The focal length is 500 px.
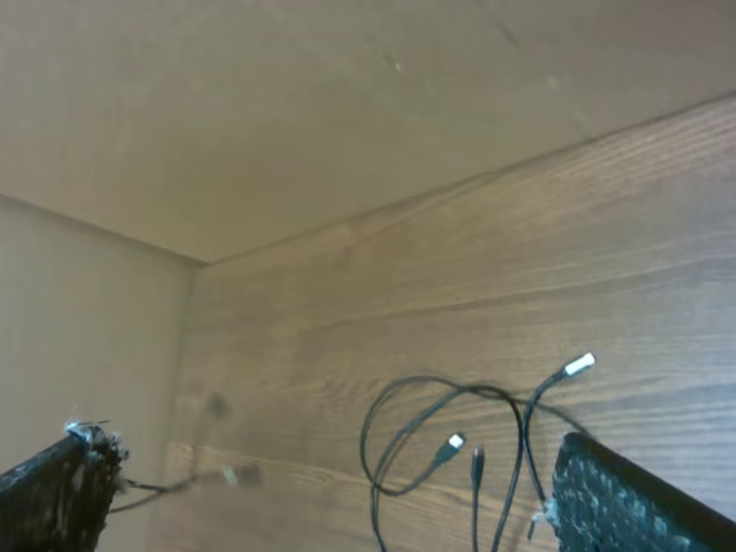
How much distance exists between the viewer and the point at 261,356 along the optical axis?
2.861ft

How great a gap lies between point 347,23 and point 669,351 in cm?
40.4

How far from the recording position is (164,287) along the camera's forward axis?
3.526 feet

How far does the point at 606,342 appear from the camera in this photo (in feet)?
1.61

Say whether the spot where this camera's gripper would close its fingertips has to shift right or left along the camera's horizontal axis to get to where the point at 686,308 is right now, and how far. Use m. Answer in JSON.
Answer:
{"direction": "right", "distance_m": 0.287}

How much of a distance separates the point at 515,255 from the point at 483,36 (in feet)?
0.82

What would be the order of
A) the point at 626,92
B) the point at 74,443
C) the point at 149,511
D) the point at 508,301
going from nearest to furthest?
the point at 74,443 → the point at 626,92 → the point at 508,301 → the point at 149,511

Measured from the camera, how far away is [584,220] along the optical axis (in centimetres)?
53.9

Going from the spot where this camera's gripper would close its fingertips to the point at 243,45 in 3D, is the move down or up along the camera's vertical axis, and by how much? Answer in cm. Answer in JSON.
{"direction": "up", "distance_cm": 24.9}

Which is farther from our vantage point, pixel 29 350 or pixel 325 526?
pixel 29 350

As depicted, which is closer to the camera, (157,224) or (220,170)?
(220,170)

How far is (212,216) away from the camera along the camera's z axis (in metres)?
0.84

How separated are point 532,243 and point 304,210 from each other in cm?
36.9

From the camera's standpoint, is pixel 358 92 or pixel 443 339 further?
pixel 443 339

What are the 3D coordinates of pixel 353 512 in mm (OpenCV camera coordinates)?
(-20, 306, 643)

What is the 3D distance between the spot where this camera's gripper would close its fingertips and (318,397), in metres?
0.67

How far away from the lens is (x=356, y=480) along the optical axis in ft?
2.14

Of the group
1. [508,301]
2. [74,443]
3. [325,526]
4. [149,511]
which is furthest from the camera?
[149,511]

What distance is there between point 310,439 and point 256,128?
1.459ft

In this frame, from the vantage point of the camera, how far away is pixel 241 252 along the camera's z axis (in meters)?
1.00

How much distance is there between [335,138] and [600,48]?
11.35 inches

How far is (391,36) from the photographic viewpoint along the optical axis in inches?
17.13

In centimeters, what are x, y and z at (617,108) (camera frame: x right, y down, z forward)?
(24.8, -16.8, 50.6)

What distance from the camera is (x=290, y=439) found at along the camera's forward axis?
0.76m

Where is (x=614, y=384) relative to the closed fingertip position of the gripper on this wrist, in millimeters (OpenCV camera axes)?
(235, 67, 383)

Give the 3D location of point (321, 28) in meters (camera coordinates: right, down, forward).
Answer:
(-0.041, -0.216, 0.429)

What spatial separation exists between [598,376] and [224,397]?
66.4cm
